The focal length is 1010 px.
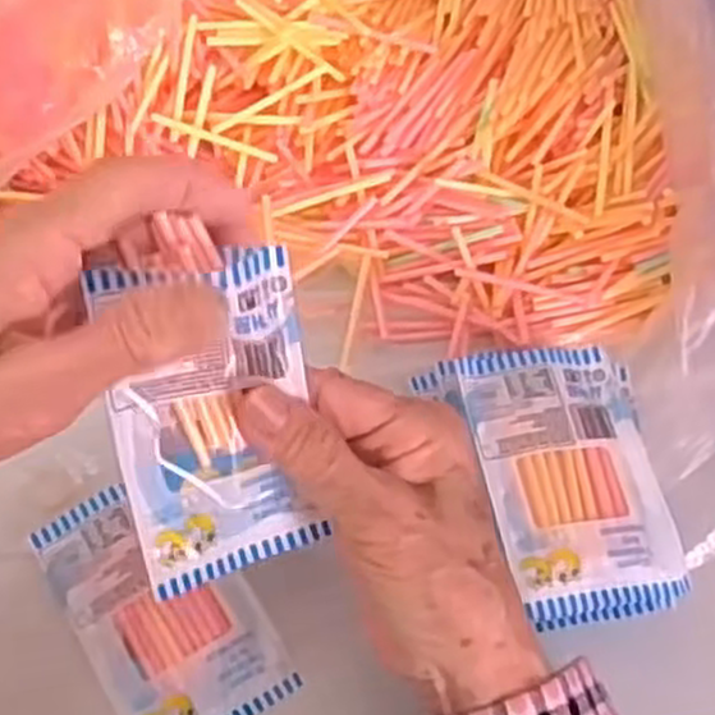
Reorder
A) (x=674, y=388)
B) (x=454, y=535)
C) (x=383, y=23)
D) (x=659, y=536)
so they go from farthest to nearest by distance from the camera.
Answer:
(x=383, y=23) → (x=674, y=388) → (x=659, y=536) → (x=454, y=535)

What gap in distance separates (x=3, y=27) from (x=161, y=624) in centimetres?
28.1

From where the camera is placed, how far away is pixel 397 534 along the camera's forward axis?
297 millimetres

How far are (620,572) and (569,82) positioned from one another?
0.225 m

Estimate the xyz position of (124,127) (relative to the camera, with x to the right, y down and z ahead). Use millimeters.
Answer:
(-109, -108, 469)

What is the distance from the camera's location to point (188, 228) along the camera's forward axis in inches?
11.55

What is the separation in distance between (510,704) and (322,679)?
0.112 metres

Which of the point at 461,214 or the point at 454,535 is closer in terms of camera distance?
the point at 454,535

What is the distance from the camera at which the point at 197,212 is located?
295 mm

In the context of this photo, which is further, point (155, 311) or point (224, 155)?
point (224, 155)

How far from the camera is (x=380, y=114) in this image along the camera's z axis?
47.3 centimetres

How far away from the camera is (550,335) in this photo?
1.479 ft

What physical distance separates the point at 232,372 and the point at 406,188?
186 millimetres

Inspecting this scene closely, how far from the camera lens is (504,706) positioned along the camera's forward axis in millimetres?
310

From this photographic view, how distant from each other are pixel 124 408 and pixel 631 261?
0.257 metres

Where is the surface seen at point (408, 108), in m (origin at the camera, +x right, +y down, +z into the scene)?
(0.024, -0.117, 0.475)

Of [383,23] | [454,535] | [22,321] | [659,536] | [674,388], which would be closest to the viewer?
[22,321]

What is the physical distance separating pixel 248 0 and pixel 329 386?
0.777ft

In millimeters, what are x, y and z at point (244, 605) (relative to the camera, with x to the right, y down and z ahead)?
(-43, 96, 384)

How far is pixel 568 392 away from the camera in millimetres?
406

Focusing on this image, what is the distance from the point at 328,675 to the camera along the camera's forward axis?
1.313ft

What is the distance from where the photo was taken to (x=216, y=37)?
48.4 centimetres

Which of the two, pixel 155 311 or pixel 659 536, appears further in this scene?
pixel 659 536
